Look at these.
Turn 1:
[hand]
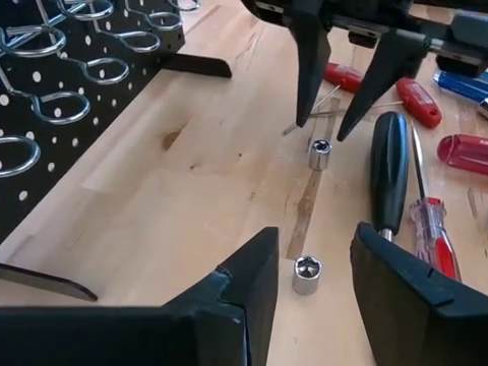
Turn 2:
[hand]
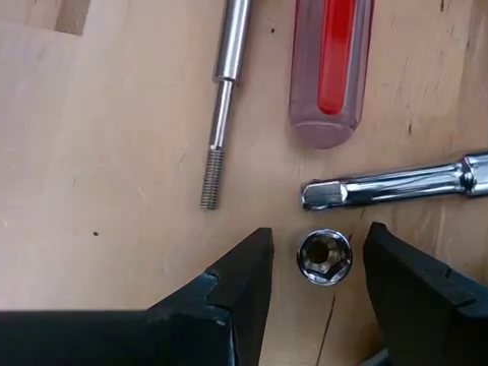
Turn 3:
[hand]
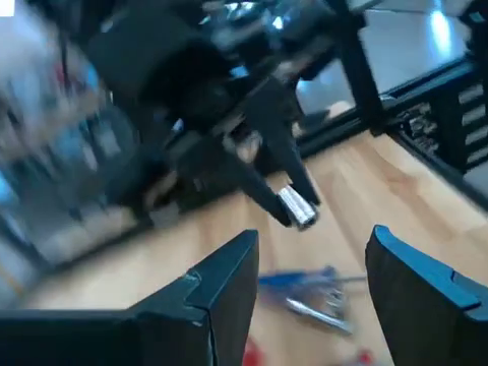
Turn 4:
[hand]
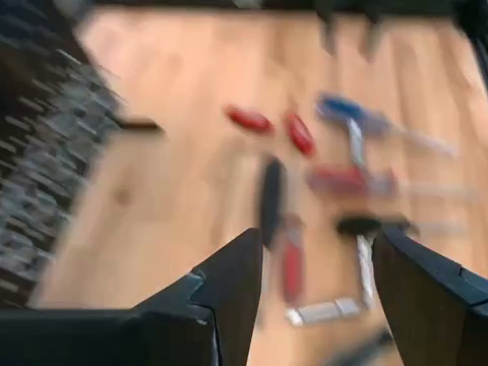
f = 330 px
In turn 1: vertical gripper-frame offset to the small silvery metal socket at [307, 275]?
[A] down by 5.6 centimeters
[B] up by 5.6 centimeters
A

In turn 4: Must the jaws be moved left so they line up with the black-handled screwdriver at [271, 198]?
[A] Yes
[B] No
A

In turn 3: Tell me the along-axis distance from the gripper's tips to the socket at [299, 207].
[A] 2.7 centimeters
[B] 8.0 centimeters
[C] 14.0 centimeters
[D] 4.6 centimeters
B

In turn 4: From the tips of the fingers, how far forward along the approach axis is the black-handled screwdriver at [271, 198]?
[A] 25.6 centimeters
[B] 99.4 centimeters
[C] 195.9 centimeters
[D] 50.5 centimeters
A

